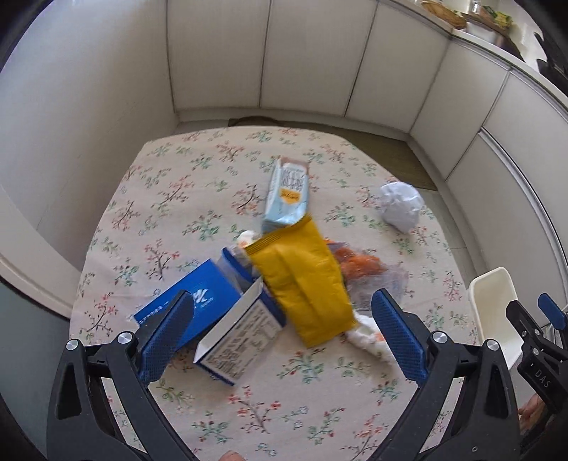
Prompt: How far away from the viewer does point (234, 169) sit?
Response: Maybe 335 mm.

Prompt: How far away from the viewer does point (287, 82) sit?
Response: Maybe 755 mm.

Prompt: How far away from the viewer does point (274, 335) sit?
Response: Maybe 209 mm.

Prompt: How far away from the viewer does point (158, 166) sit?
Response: Maybe 334 mm.

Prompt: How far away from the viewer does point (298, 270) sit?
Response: Maybe 207 mm.

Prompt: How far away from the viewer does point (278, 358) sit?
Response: Maybe 203 mm.

